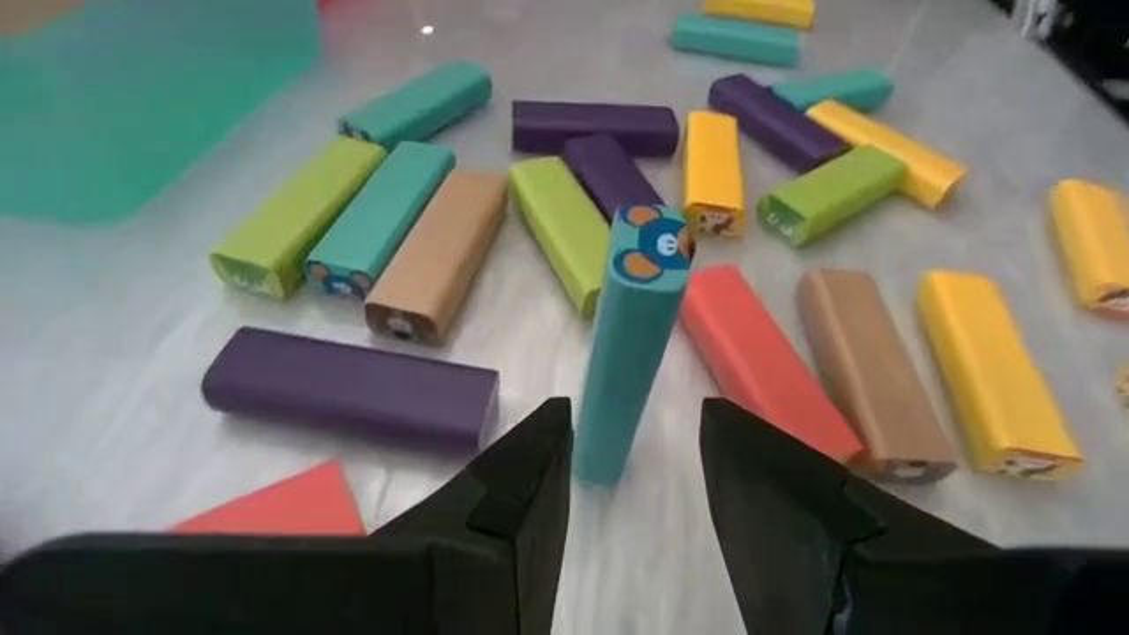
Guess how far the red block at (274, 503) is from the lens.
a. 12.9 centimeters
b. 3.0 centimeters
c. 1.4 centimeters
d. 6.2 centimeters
a
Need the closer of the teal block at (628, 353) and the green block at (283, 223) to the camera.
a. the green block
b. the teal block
b
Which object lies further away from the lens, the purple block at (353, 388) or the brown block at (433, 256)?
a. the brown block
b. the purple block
a
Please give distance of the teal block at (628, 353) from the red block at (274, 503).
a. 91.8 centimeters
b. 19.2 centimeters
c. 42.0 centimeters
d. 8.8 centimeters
d
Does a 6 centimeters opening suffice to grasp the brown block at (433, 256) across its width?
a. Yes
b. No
a
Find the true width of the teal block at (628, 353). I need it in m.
0.015 meters
